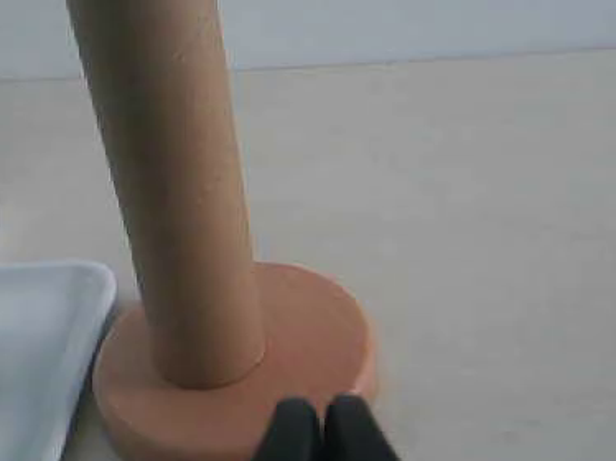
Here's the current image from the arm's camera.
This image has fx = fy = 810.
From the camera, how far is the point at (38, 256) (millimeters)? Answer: 481
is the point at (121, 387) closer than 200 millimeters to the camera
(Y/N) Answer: N
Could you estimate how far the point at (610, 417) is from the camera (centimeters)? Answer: 33.8
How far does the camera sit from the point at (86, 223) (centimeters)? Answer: 50.7
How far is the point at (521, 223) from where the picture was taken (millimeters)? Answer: 461
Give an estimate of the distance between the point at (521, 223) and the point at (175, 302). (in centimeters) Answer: 22.1
